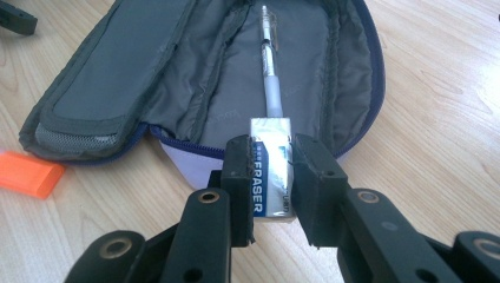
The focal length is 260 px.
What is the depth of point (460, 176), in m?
0.178
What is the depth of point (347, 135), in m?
0.169
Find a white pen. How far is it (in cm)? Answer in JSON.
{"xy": [271, 80], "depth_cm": 20.1}
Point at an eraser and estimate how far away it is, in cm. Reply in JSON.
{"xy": [30, 175], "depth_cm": 16.8}
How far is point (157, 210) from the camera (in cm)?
16.9
